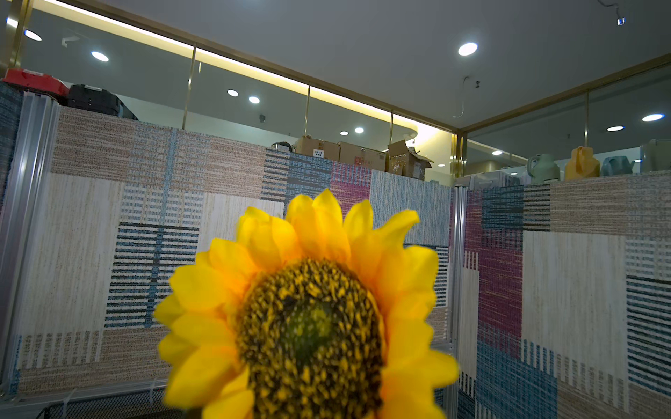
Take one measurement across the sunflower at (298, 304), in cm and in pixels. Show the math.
Actual span ≈ 8.8 cm
Edges: (159, 304), (434, 304)
Span in pixels = 434 - 159 = 275 px
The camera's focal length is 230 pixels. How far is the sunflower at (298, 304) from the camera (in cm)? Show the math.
Distance = focal length · actual span / span in pixels = 230 · 8.8 / 275 = 7.4 cm
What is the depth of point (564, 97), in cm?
209.3
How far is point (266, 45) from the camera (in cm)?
191.4
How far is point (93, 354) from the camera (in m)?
0.487
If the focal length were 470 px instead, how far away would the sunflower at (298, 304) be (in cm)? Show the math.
Distance = focal length · actual span / span in pixels = 470 · 8.8 / 275 = 15.0 cm
